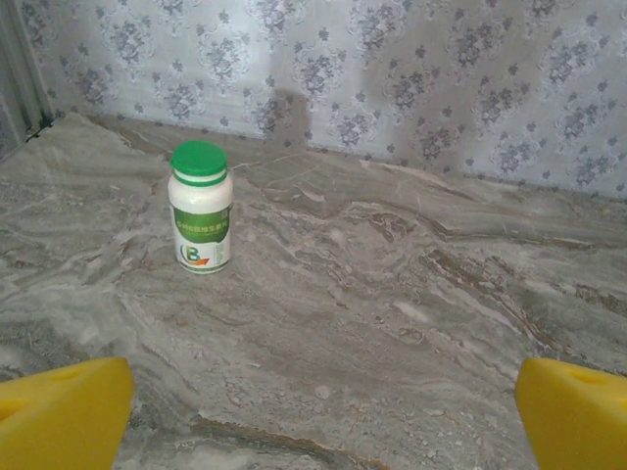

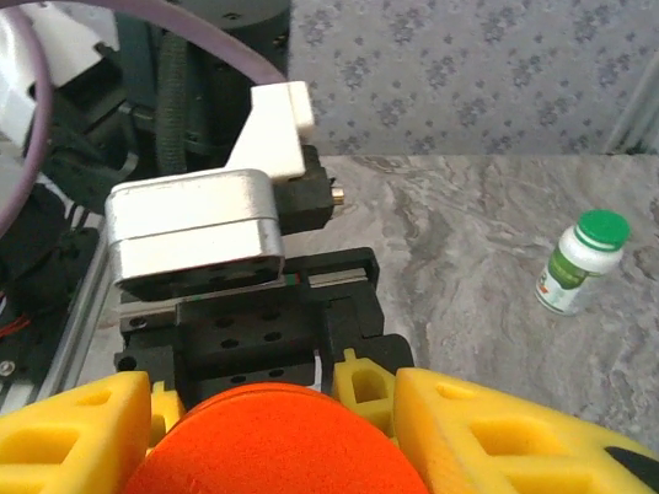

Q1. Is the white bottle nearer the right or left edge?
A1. Right

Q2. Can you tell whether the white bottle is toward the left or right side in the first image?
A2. Left

